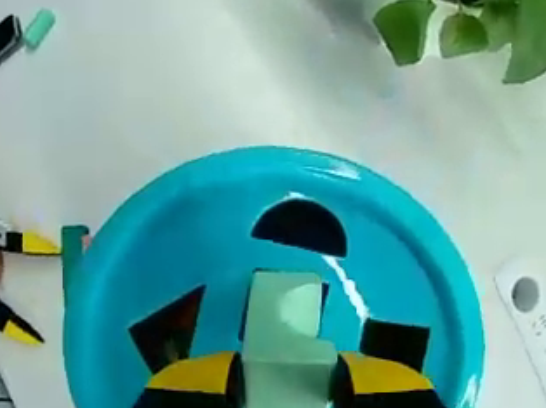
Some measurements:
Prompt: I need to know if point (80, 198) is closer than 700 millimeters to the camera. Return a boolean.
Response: true

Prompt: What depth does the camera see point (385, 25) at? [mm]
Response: It's about 243 millimeters away.

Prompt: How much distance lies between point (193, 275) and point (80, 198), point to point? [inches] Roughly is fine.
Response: Around 11 inches.

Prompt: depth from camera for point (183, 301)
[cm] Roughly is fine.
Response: That's 16 centimeters.

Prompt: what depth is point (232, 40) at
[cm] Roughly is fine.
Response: The depth is 40 centimeters.

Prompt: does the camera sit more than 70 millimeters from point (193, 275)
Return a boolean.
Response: true

